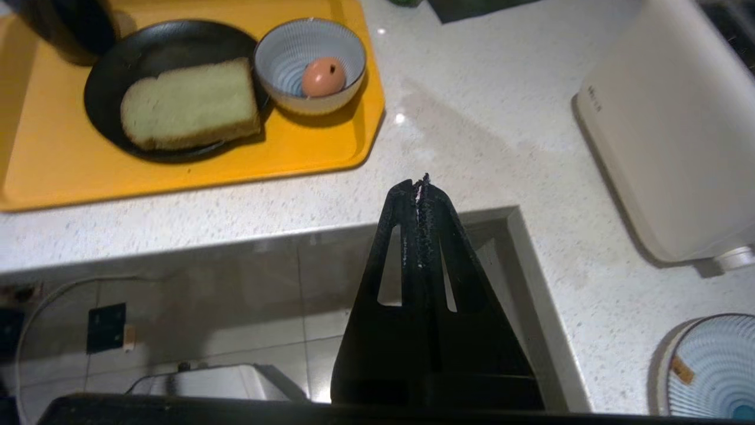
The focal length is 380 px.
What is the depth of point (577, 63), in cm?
51.4
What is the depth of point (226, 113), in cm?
39.0
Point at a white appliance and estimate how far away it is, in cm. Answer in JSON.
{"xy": [673, 130], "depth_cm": 33.4}
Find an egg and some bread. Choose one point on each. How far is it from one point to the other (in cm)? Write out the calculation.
Egg: pixel (322, 76), depth ≈ 40.7 cm
Bread: pixel (190, 104), depth ≈ 39.8 cm
Offset across the image ≈ 14.1 cm
Depth offset = 40.7 - 39.8 = 0.9 cm
Distance = √(offset across the image² + depth offset²) = √(14.1² + 0.9²) = 14.1 cm
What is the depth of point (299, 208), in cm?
39.4
